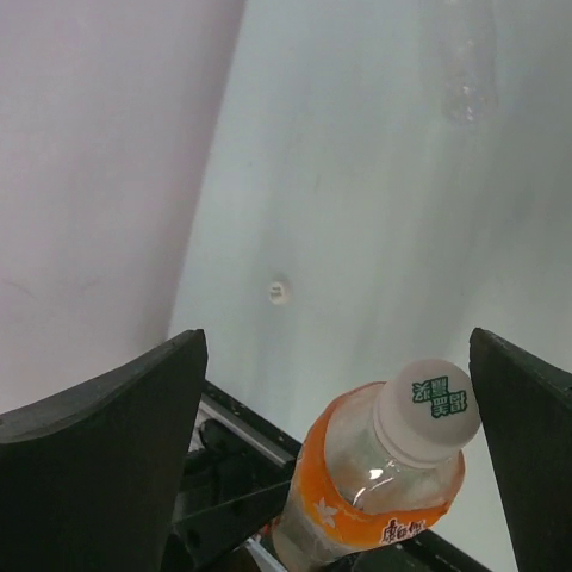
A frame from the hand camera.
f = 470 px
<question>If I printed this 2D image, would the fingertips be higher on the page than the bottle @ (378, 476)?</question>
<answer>yes</answer>
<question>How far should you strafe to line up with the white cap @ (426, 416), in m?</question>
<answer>0.027 right</answer>
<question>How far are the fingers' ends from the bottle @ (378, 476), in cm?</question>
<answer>4.6</answer>
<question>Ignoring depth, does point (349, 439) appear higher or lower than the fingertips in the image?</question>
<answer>lower</answer>
